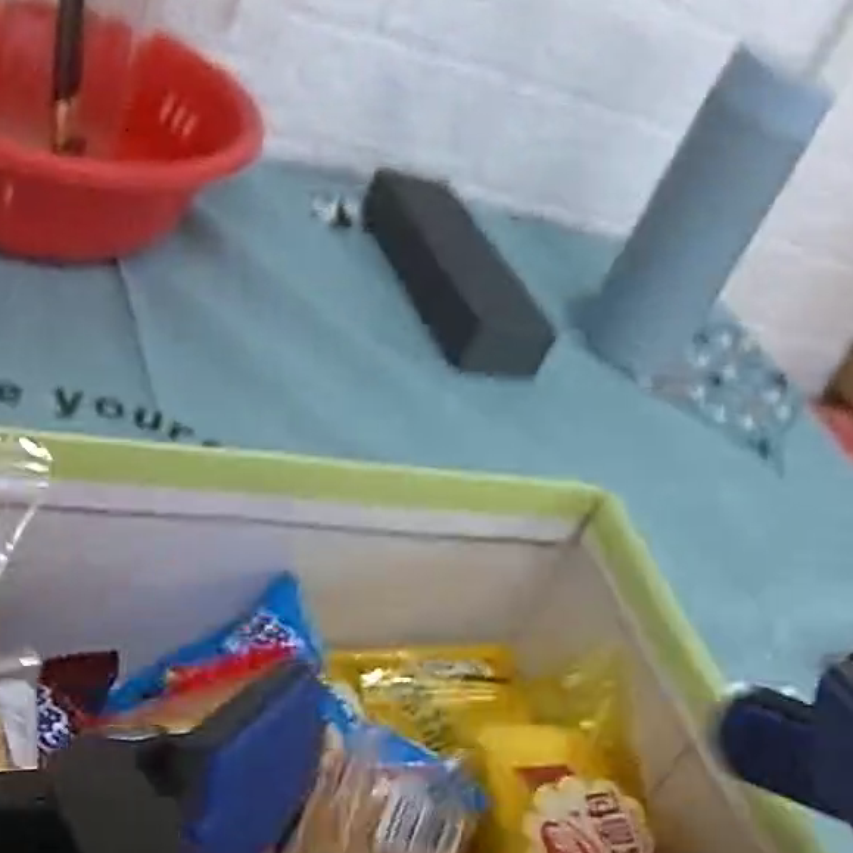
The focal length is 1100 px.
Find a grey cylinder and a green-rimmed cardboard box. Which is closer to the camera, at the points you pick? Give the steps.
Grey cylinder: pixel (763, 114), depth ≈ 53.3 cm
Green-rimmed cardboard box: pixel (151, 545), depth ≈ 25.8 cm
Depths: 25.8 < 53.3
Closer to the camera: green-rimmed cardboard box
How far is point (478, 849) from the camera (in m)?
0.243
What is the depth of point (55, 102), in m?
0.443
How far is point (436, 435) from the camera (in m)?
0.471
